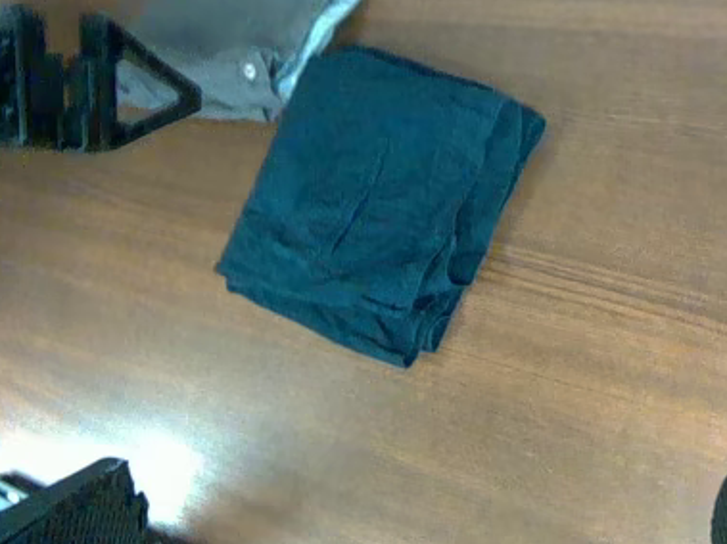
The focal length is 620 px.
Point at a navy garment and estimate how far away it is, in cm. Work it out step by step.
Position in the image: (403, 142)
Edge pixels: (316, 330), (437, 71)
Apparent span = sqrt((437 - 316)**2 + (330 - 71)**2) = 286 px
Physical span ~ 26.8 cm
Distance from the camera = focal length * physical span / apparent span = 620 * 26.8 / 286 = 58.1 cm
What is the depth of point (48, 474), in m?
0.654
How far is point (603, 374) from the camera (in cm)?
51.0
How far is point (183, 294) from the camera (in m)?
0.670
